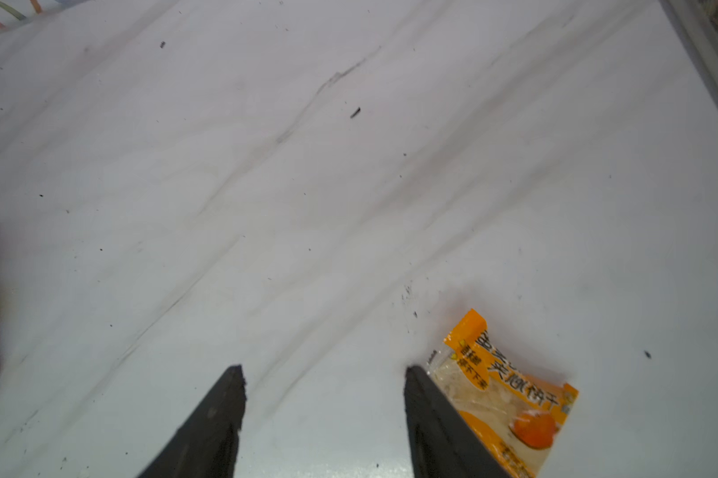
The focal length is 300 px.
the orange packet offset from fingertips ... 12.8 centimetres to the right; 10.9 centimetres down; 6.3 centimetres forward
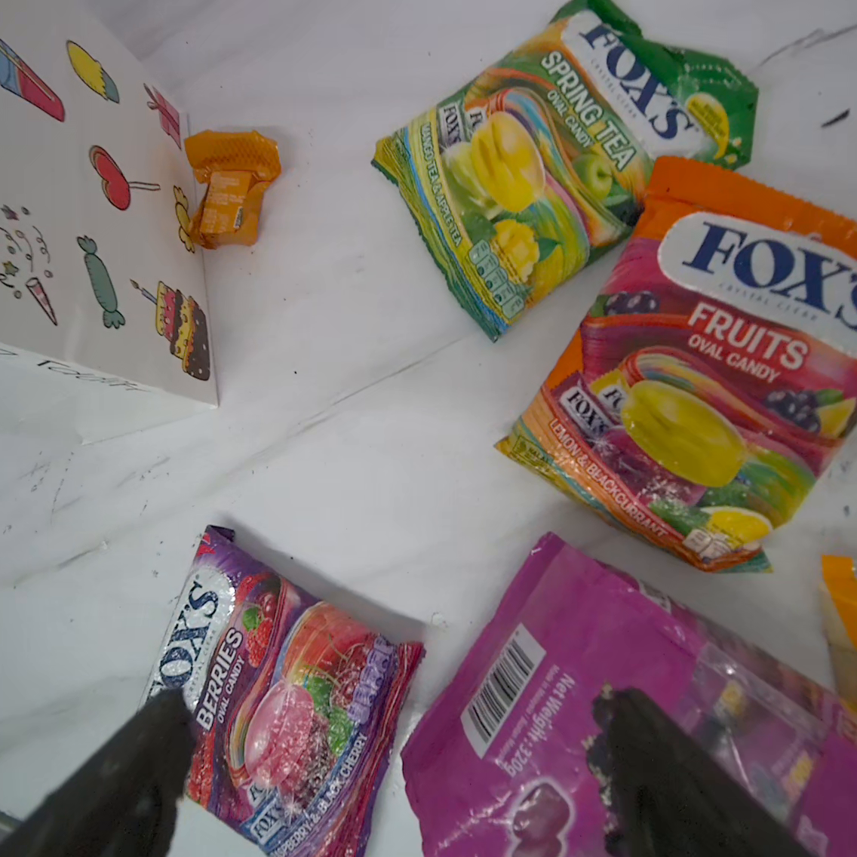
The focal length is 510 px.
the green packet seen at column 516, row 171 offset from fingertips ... 6.1 centimetres to the right; 8.4 centimetres up; 23.6 centimetres forward
